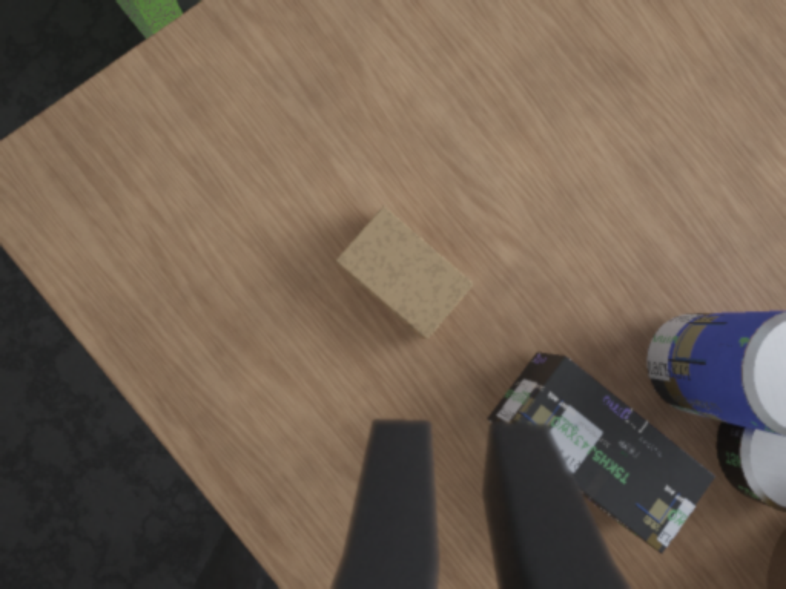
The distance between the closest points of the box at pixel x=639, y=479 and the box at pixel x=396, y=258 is 7 centimetres.
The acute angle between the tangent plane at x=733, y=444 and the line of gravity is 0°.
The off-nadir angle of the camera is 6°.
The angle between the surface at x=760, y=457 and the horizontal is 0°.
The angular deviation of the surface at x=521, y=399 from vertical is 0°.
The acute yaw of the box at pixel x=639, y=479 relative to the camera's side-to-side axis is 38°.
